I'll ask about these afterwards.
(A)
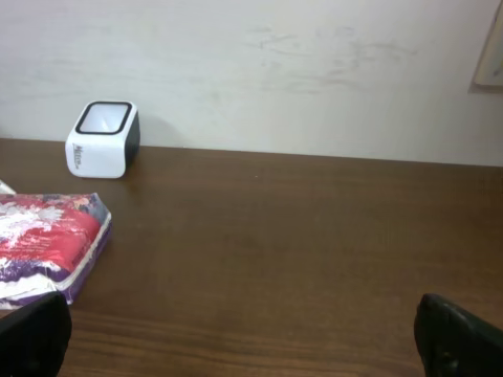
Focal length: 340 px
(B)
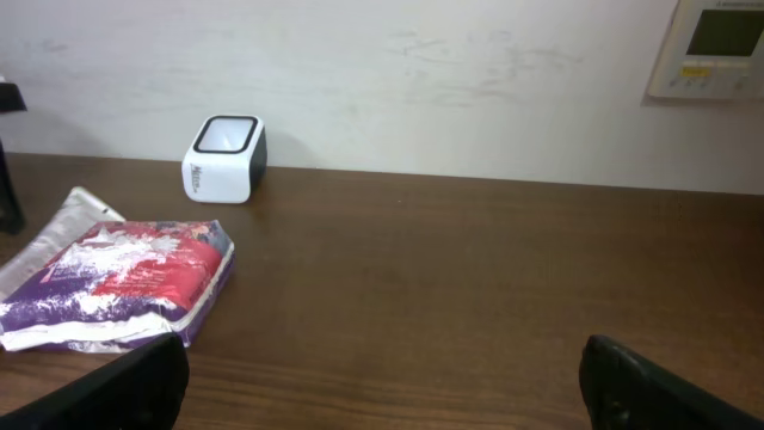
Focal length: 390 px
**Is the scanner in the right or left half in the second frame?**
left

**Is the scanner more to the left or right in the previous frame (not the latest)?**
left

